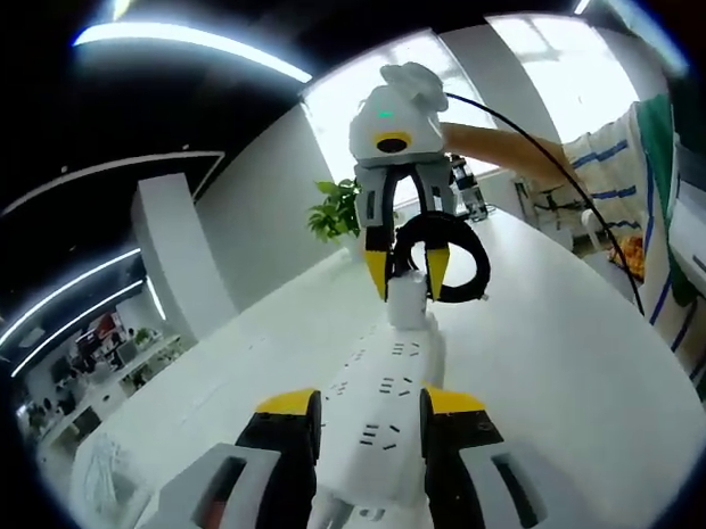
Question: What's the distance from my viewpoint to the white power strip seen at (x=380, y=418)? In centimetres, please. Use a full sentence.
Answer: The distance from the camera to the white power strip seen at (x=380, y=418) is 13.4 cm.

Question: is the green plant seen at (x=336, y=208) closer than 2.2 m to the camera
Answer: yes

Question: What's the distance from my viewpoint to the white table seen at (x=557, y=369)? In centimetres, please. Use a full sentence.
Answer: From where the picture was taken, the white table seen at (x=557, y=369) is about 11.4 cm away.

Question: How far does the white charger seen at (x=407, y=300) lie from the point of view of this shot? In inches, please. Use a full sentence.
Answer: In camera coordinates, the white charger seen at (x=407, y=300) has a depth of 8.6 in.

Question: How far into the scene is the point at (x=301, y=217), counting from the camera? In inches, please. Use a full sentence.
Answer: Measured from the camera, the point at (x=301, y=217) is 100.8 in away.

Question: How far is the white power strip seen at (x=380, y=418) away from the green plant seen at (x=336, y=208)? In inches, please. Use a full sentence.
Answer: Taking depth into account, the white power strip seen at (x=380, y=418) and the green plant seen at (x=336, y=208) are 34.4 in apart.

